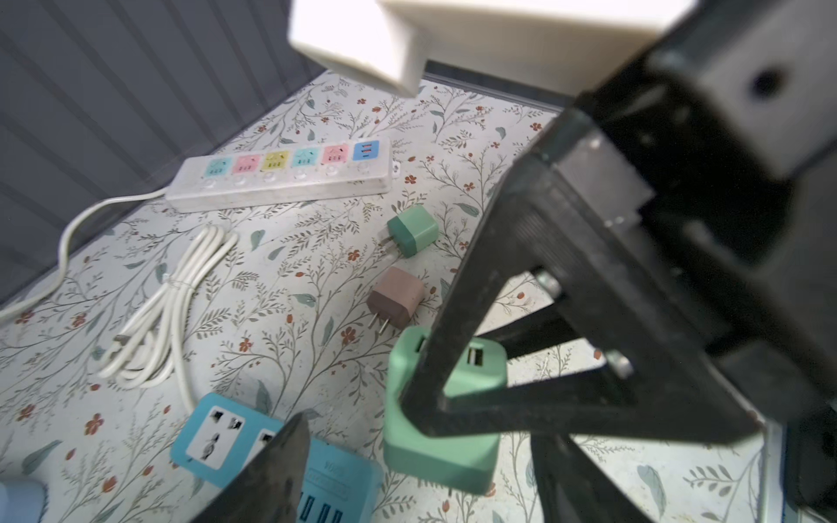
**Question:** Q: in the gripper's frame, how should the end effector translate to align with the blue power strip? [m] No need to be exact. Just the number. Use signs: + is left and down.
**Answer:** [0.05, 0.13]

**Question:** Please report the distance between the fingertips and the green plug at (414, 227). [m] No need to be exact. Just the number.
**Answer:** 0.24

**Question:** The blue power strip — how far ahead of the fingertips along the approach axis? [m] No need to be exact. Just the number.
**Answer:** 0.06

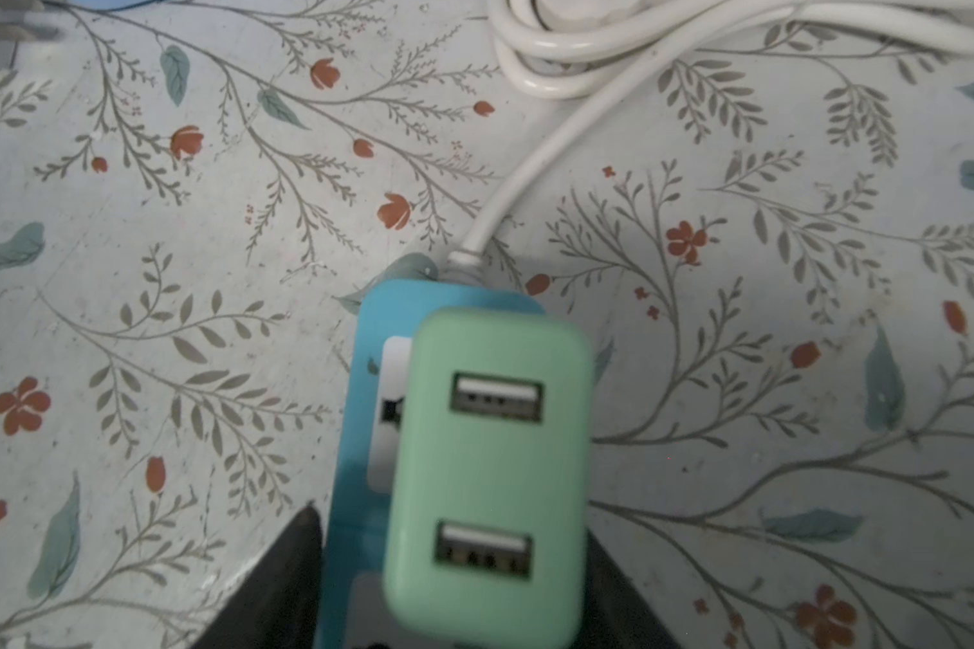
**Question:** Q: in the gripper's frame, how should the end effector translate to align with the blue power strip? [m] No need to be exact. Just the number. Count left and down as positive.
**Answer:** [0.02, 0.02]

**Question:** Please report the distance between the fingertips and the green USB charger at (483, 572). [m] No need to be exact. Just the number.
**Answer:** 0.04

